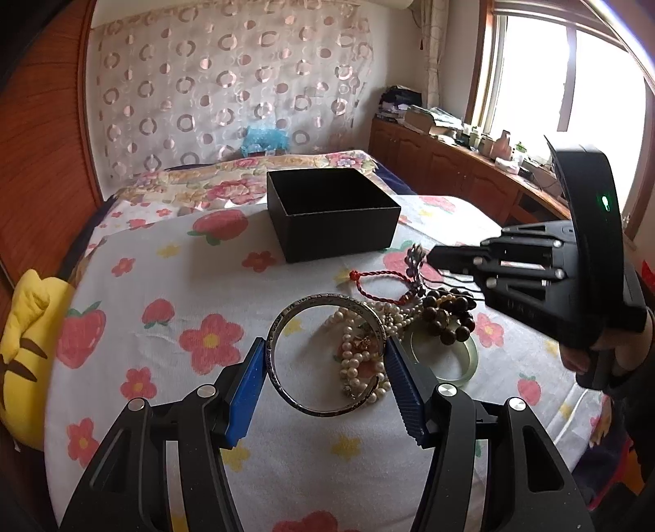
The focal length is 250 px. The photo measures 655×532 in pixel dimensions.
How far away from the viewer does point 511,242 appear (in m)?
0.16

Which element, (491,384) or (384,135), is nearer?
(491,384)

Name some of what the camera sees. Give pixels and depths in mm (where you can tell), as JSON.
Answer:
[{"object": "silver bangle", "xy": [279, 325]}, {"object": "red cord bracelet", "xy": [368, 278]}, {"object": "yellow plush toy", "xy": [24, 340]}, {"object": "open black box", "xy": [331, 213], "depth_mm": 234}, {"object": "pale green bangle", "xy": [470, 360]}, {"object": "floral cover", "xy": [230, 183], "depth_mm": 1069}]

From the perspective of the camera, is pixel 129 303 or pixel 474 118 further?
pixel 474 118

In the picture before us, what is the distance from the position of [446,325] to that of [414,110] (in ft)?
6.29

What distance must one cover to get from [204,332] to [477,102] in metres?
2.21

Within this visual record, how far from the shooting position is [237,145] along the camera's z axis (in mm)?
1761

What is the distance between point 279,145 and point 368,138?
87.1cm

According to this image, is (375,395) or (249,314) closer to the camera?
(375,395)

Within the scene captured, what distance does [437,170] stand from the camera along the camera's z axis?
1489mm

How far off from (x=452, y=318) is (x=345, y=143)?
222.9 centimetres

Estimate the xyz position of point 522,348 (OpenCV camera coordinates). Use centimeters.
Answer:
(20.8, 7.4, 19.9)

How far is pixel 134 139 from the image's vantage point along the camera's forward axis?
1.30 m

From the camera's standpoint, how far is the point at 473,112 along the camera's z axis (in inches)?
54.68

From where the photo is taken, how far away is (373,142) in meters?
2.06

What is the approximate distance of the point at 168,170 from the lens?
3.625 feet

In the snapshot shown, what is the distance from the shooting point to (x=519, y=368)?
0.595 feet

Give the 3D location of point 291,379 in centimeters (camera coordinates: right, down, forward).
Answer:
(-2.5, 7.2, 16.9)
